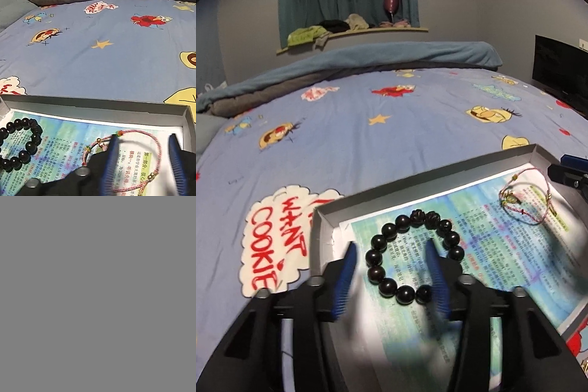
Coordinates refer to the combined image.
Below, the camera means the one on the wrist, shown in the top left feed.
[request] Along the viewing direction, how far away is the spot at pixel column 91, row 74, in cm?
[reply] 30.3 centimeters
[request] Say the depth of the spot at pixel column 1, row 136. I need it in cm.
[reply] 22.2 centimeters
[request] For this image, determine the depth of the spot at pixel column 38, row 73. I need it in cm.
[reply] 34.5 centimeters
